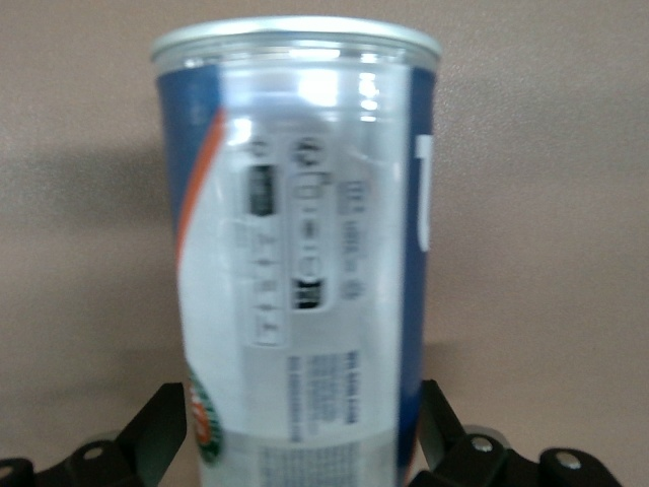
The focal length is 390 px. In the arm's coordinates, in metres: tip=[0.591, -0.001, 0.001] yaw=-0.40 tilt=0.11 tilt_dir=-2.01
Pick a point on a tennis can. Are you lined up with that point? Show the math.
Tennis can: pixel (305, 264)
Spot straight below the gripper: (301, 388)
Error right in the image ≈ 0.007 m
Error up in the image ≈ 0.071 m
Image right, in the arm's axes = (cos(yaw), sin(yaw)) = (cos(-0.40), sin(-0.40)) = (0.921, -0.389)
Image up, in the arm's axes = (-sin(yaw), cos(yaw)) = (0.389, 0.921)
Move = error right × image right + error up × image up = 0.007 × (0.921, -0.389) + 0.071 × (0.389, 0.921) = (0.034, 0.063) m
New position = tip + move = (0.591, -0.001) + (0.034, 0.063) = (0.625, 0.062) m
Distance to move = √(0.034² + 0.063²) = 0.072 m
Lined up (within 0.02 m)? 0.072 ≥ 0.02, so no
